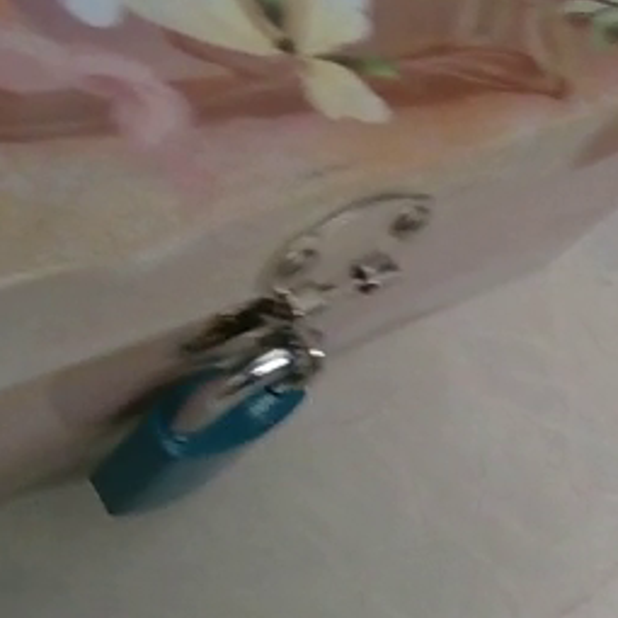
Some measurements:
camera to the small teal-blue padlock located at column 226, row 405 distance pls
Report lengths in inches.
About 4.7 inches.

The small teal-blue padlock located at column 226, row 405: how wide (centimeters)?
Looks like 1.2 centimeters.

